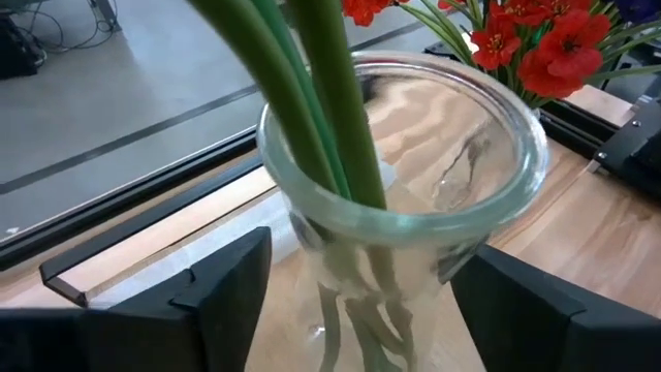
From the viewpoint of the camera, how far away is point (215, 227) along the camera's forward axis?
0.687ft

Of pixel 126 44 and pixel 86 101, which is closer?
pixel 86 101

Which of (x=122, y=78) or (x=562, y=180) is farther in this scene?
(x=122, y=78)

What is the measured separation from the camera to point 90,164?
5.283 ft

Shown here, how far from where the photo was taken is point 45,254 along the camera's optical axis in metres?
0.358

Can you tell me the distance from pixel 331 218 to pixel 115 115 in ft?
7.239

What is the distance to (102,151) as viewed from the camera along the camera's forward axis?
5.482 ft

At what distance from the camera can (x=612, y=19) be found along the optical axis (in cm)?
20.6

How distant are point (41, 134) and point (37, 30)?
1101mm

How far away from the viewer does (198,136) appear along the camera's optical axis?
1.755m

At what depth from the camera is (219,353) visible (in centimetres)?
7.0

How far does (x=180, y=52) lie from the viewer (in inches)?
91.51

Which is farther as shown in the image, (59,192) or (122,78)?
(122,78)

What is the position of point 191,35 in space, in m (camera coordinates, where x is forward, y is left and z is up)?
(2.482, 1.054, 1.146)

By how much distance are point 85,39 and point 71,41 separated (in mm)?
84

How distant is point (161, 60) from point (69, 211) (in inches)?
88.24

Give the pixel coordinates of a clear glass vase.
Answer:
(413,135)

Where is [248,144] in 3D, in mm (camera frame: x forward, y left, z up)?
(462, 116, 62)
